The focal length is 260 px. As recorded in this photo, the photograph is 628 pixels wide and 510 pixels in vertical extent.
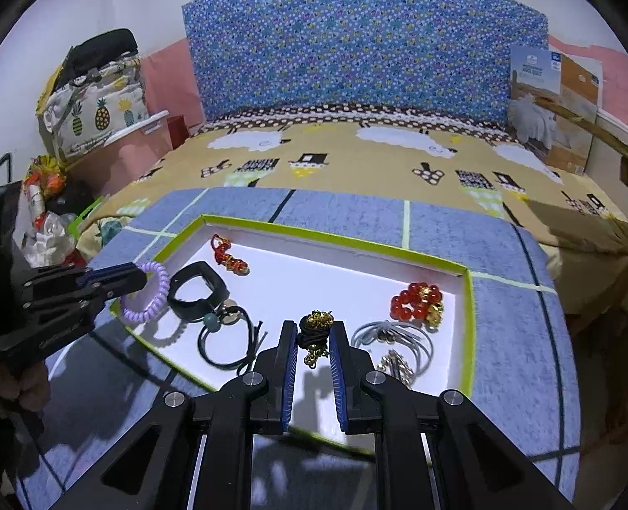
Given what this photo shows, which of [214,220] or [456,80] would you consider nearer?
[214,220]

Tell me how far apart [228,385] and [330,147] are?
727 millimetres

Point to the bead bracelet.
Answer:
[416,304]

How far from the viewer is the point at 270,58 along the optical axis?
99.3 centimetres

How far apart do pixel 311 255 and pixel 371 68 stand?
3.856 ft

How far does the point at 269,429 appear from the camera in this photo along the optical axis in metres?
0.062

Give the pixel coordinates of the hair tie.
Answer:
(226, 344)

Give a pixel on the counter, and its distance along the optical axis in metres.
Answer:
(520, 360), 0.140 metres

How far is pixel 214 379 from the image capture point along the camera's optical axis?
15.9 centimetres

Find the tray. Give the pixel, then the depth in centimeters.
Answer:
(468, 319), 15.2 centimeters

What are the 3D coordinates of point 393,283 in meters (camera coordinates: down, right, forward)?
(0.024, 0.070, 0.215)

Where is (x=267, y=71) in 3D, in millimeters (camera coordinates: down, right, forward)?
(-944, -234, 1042)

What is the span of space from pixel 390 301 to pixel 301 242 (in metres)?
0.097

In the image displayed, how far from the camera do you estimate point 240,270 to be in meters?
0.234

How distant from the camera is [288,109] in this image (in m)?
1.149

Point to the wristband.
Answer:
[192, 294]

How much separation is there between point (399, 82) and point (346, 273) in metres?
1.195

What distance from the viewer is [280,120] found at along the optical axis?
100.9 centimetres

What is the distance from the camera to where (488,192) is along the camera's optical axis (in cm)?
47.0

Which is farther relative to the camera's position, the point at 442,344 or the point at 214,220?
the point at 214,220

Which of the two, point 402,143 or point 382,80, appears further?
point 382,80

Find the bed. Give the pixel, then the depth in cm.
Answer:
(354, 161), 61.0 cm

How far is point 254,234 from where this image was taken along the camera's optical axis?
257 millimetres
